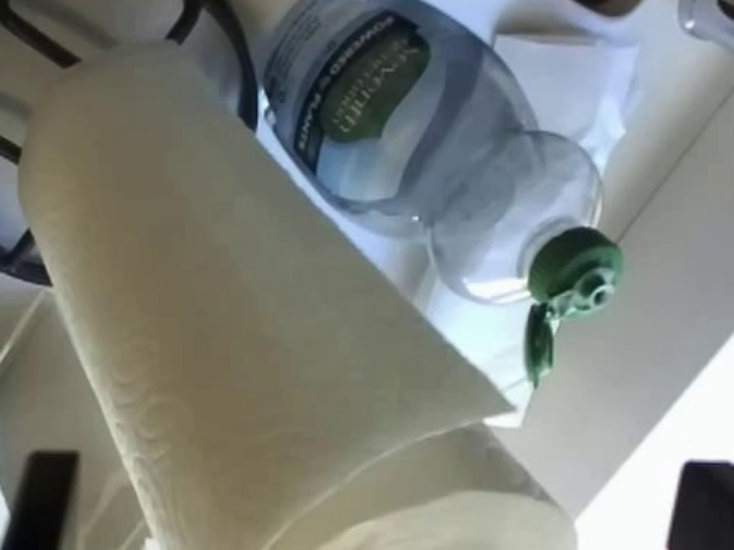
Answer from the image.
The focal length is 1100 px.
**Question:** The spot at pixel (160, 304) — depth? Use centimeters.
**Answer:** 29.5 cm

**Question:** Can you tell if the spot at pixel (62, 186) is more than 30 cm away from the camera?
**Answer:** Yes

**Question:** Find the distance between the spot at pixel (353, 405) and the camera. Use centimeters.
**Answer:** 24.0 cm

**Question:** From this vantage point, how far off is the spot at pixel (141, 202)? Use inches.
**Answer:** 13.2 in

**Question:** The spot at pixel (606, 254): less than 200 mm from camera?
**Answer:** No

